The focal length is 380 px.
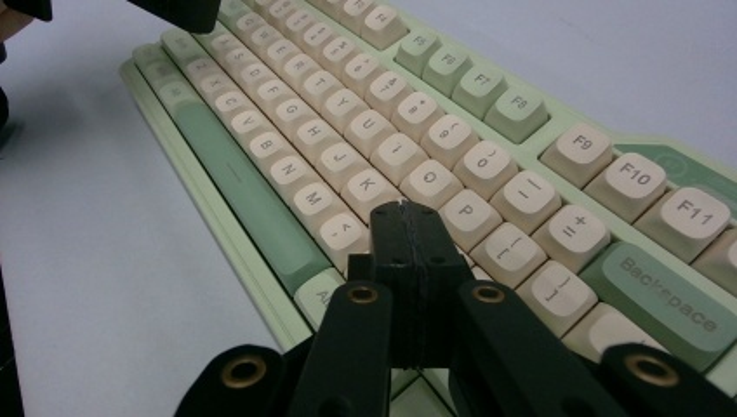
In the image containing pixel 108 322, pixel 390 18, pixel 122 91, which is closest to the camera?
pixel 108 322

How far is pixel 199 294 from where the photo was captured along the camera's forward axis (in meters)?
0.161

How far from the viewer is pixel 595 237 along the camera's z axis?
0.115m

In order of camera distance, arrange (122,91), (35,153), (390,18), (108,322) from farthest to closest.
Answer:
(122,91) > (35,153) > (390,18) > (108,322)

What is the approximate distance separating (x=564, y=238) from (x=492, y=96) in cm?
6.4

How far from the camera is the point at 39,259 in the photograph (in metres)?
0.183

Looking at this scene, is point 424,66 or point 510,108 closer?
point 510,108

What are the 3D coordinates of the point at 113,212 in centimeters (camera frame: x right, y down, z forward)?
(-13.0, 0.2, 19.3)

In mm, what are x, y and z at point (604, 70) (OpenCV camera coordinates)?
(125, -74, 198)

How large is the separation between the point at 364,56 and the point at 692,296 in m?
0.151

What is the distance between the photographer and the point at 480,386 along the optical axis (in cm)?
6.2

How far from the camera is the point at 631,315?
10.6 centimetres

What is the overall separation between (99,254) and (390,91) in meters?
0.157

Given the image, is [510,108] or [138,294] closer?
[510,108]

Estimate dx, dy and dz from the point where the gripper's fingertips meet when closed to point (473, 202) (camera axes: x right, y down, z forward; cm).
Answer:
(2.8, -1.1, 1.9)

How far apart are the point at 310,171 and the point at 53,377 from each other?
13.3cm

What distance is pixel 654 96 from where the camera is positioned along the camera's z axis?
0.606ft

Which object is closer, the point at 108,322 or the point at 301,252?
the point at 301,252

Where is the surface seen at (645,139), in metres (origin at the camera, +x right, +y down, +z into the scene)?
(0.102, -0.026, 0.137)

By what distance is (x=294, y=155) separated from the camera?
0.159 m

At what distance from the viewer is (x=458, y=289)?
0.070 metres

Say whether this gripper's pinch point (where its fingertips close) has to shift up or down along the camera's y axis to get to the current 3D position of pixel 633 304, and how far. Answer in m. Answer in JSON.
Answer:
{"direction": "down", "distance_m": 0.019}

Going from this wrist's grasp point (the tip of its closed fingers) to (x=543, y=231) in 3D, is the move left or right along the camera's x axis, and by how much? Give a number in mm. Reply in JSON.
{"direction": "right", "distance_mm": 48}

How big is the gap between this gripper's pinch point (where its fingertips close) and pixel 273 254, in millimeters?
50

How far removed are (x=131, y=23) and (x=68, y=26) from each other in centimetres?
5.5

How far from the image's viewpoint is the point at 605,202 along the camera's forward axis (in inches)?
4.92

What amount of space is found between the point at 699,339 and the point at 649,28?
0.191 meters
